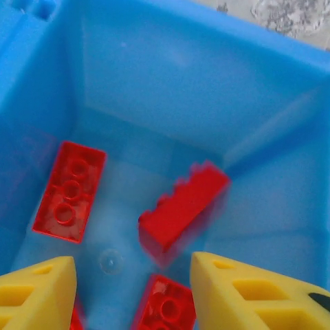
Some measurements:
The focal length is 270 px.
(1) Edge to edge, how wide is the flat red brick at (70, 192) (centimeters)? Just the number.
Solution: 3
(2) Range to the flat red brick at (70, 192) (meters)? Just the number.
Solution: 0.18
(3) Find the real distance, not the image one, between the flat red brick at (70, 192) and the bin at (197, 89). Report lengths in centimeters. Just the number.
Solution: 10
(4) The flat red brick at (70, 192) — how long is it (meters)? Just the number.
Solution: 0.06
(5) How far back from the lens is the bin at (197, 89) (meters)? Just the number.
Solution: 0.17
